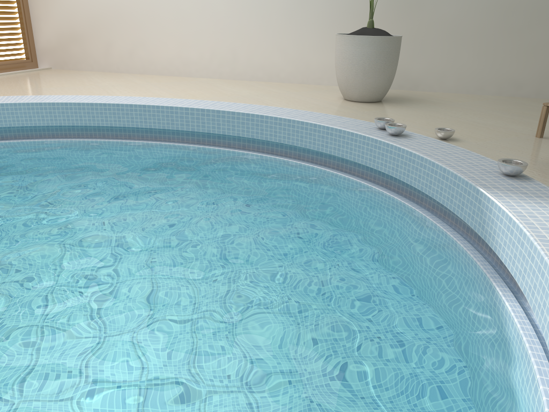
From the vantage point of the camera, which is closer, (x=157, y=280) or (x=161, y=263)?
(x=157, y=280)

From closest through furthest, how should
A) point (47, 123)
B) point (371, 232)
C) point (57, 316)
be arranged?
point (57, 316)
point (371, 232)
point (47, 123)

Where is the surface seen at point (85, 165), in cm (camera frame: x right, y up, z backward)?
(-140, 30, -353)

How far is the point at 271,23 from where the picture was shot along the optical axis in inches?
232

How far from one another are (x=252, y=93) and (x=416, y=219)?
9.90ft

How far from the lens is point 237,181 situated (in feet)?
10.7

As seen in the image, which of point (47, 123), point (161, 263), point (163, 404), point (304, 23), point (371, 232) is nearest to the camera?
point (163, 404)

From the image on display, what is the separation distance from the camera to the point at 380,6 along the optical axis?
5479 millimetres

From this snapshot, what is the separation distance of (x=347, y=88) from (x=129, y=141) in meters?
2.19

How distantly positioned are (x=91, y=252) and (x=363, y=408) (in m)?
1.47

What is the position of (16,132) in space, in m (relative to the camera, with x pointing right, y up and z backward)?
(-2.27, 0.64, -4.17)

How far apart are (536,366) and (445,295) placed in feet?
1.52

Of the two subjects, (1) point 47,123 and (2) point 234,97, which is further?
(2) point 234,97

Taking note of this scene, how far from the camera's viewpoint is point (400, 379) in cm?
152

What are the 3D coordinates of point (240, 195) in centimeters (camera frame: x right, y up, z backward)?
(-22, 7, -302)

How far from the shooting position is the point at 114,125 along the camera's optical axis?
4.15 m

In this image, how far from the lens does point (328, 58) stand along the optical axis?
5.84m

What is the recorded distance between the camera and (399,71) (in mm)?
5674

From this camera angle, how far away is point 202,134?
4.15 m

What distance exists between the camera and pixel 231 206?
2.84m

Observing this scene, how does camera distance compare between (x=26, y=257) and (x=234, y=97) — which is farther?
(x=234, y=97)

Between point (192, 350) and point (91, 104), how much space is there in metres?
3.09

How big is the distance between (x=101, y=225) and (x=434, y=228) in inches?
71.2
